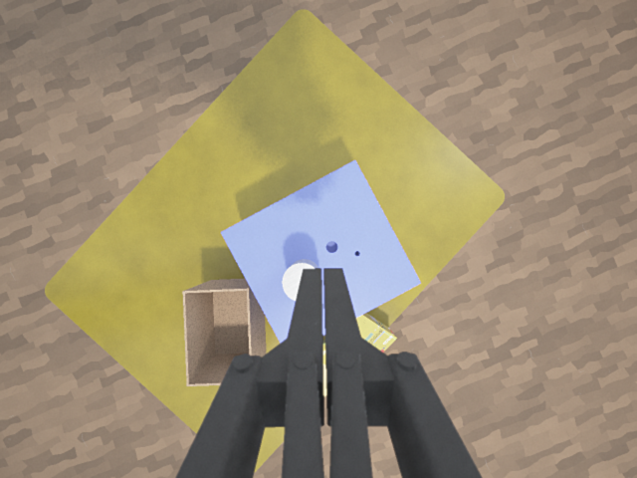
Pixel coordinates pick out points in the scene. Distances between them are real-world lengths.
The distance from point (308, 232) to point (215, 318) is 15.3 centimetres.
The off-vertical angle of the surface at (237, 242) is 90°.
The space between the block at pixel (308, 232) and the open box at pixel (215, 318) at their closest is 0.5 centimetres.
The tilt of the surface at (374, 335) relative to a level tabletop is 19°.
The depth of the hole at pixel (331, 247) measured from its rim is 0.8 centimetres.
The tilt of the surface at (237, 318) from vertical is 90°.
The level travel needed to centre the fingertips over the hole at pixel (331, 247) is 1.7 centimetres.
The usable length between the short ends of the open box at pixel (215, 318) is 8.0 centimetres.
